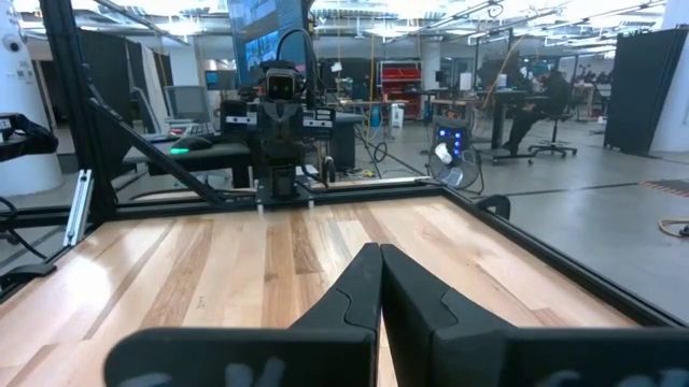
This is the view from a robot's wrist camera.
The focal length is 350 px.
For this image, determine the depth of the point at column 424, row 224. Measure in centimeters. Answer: 66.9
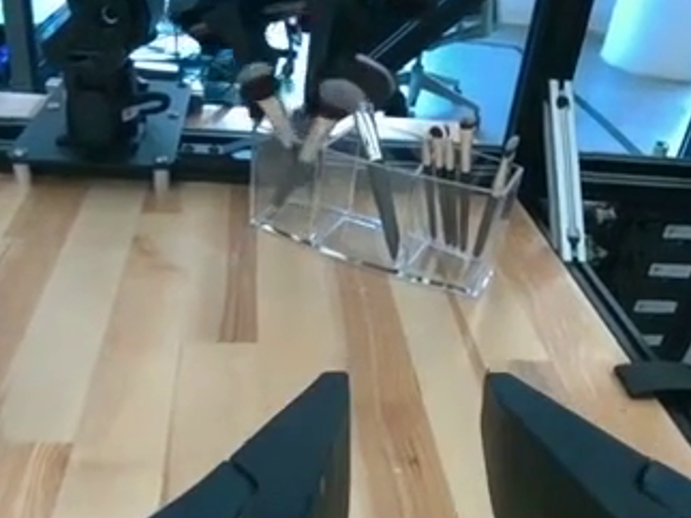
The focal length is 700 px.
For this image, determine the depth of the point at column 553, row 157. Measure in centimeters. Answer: 56.7
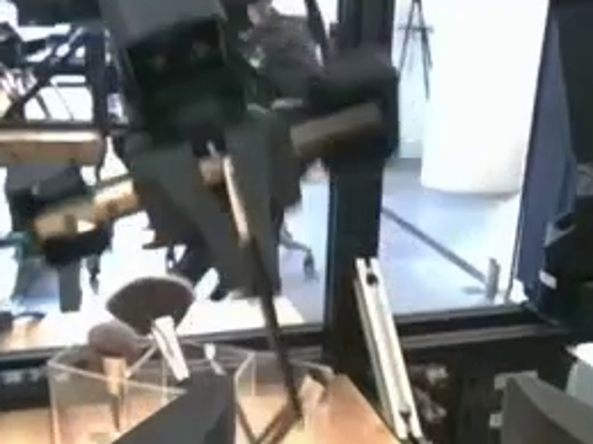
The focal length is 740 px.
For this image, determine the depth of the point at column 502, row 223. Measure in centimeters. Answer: 368.0
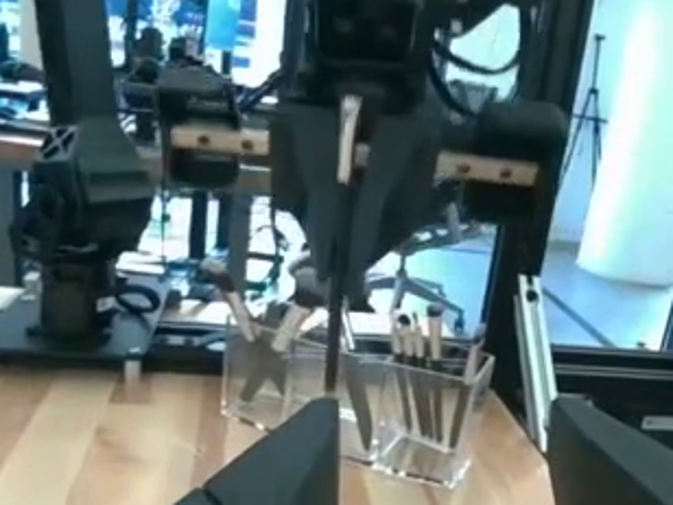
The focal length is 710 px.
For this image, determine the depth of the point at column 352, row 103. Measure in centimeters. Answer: 30.4
